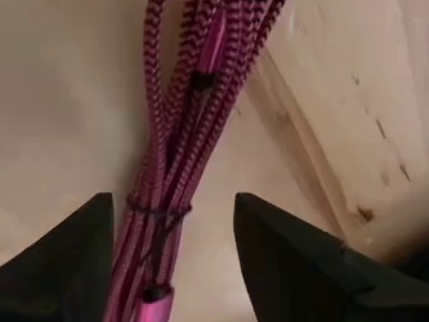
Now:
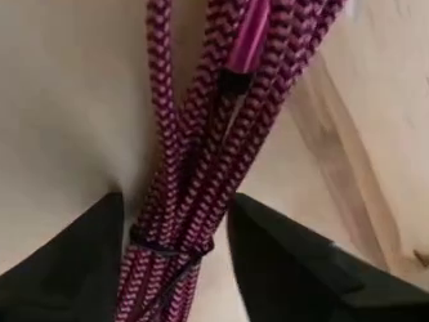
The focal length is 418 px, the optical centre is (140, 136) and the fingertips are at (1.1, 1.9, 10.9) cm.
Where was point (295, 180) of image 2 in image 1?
[261, 155]
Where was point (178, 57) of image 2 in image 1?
[167, 61]
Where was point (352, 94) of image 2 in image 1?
[296, 85]
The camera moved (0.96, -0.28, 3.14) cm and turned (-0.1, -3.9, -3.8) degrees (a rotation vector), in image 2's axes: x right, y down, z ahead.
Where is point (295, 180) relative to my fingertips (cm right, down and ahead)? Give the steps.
Match in image 1: (261, 155)
Lens distortion: small
Corrected for the turn = (261, 155) rotated by (0.1, 3.9, 3.8) degrees = (291, 164)
Parallax in y = 164 - 180 = -16 px
Pixels from centre = 164 - 136 = 28 px
Depth = (focal length * move down - pixels from centre * move ahead) / parallax = (418 * (-0.28) - 28 * 3.14) / (-16) = (-117.04 - 87.92) / (-16) = -204.96 / (-16) = 12.8 cm
Right of the camera = (x - centre x) * depth / focal length = (295 - 140) * 12.8 / 418 = 4.7 cm
Down from the camera = (y - centre y) * depth / focal length = (180 - 136) * 12.8 / 418 = 1.3 cm
From the fingertips = (right, down, depth) - fingertips = (4.7, 1.3, 12.8) - (1.1, 1.9, 10.9) = (3.6, -0.6, 1.9) cm
Between the fingers? no
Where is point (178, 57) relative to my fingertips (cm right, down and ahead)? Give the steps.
Match in image 1: (167, 61)
Lens distortion: small
Corrected for the turn = (167, 61) rotated by (0.1, 3.9, 3.8) degrees = (201, 63)
Parallax in x = 201 - 178 = 23 px
Pixels from centre = 201 - 140 = 61 px
Depth = (focal length * move right - pixels from centre * move ahead) / parallax = (418 * 0.96 - 61 * 3.14) / 23 = (401.28 - 191.54) / 23 = 209.74 / 23 = 9.1 cm
Right of the camera = (x - centre x) * depth / focal length = (178 - 140) * 9.1 / 418 = 0.8 cm
Down from the camera = (y - centre y) * depth / focal length = (57 - 136) * 9.1 / 418 = -1.7 cm
From the fingertips = (right, down, depth) - fingertips = (0.8, -1.7, 9.1) - (1.1, 1.9, 10.9) = (-0.3, -3.6, -1.8) cm
Between the fingers? no
